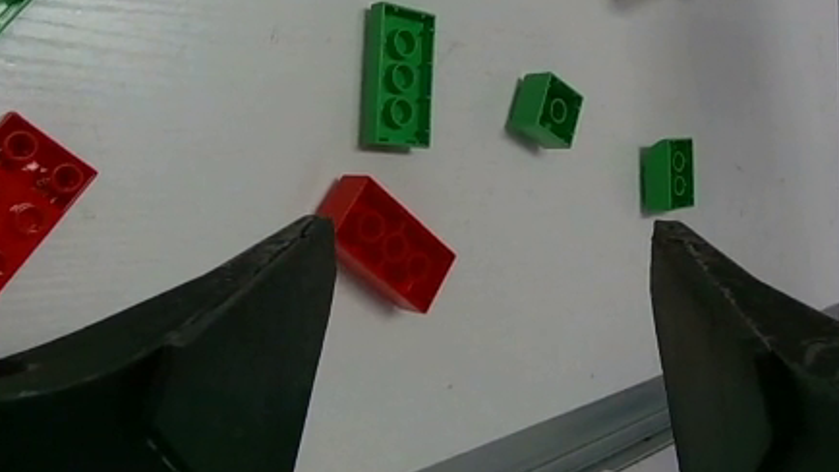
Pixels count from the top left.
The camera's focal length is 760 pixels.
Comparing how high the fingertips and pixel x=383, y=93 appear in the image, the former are lower.
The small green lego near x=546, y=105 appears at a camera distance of 41.1cm.
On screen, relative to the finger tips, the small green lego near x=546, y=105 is higher.
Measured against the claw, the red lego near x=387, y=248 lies left.
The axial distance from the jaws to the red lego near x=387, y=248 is 9.3cm.
